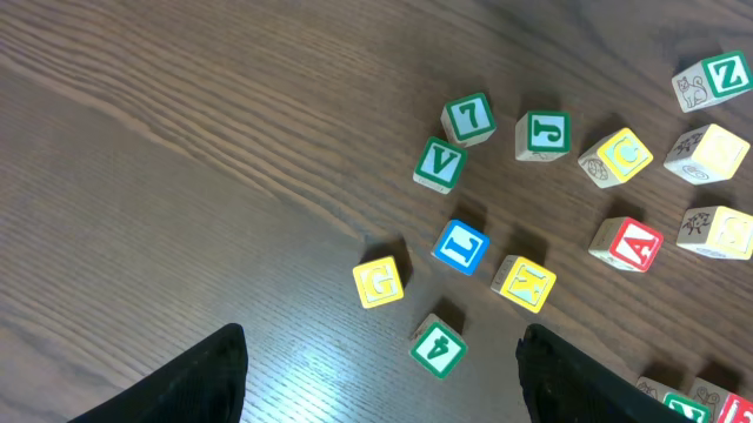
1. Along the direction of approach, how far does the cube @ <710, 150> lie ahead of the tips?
18.6 centimeters.
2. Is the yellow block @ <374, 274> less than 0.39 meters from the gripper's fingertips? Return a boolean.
True
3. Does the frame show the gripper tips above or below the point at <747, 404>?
Above.
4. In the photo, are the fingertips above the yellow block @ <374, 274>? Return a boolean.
False.
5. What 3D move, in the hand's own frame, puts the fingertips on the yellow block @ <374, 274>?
0.3 centimeters left, 8.6 centimeters down, 15.2 centimeters forward.
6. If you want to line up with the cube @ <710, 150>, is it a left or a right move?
Right.
